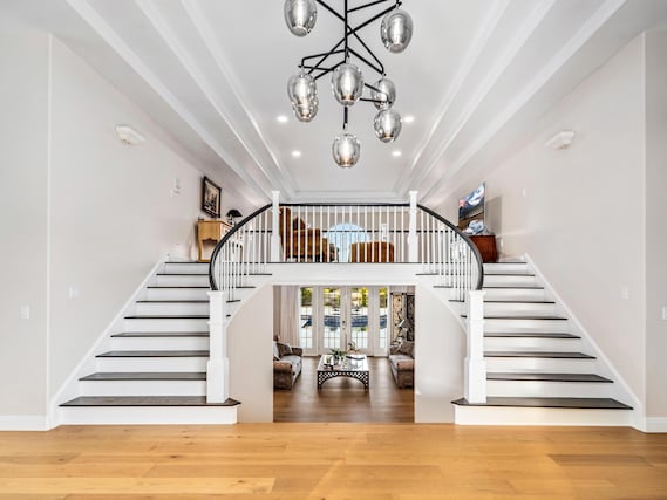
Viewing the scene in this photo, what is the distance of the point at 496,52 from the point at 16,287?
190 inches

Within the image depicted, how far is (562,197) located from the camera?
4.74 metres

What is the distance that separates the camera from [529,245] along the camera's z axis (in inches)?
228

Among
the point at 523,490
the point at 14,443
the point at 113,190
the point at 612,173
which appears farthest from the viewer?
the point at 113,190

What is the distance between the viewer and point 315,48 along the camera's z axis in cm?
424

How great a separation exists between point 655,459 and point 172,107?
5.56m

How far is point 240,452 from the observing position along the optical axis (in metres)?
2.95

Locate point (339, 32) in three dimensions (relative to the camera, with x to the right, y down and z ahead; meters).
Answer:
(0.06, -2.13, 3.95)

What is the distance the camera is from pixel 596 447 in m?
2.95

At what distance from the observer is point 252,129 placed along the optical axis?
6.32m

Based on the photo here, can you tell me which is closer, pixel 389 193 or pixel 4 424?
pixel 4 424

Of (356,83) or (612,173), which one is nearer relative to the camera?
(356,83)

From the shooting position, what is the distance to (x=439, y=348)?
217 inches

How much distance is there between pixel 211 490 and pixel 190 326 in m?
2.58

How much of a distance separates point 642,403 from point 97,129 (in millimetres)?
5627

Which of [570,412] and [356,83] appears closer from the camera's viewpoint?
[356,83]

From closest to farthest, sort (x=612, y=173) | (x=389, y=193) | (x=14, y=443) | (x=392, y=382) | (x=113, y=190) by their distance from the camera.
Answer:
(x=14, y=443), (x=612, y=173), (x=113, y=190), (x=392, y=382), (x=389, y=193)

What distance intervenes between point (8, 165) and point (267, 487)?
129 inches

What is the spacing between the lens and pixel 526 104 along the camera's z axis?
451cm

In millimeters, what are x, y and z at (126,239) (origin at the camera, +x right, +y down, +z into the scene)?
(-2439, -125, 4840)

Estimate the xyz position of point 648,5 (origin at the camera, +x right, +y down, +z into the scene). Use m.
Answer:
(2.29, -1.78, 2.86)

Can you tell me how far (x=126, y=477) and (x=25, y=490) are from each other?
1.77 feet

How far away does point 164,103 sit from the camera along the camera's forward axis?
4.66 m
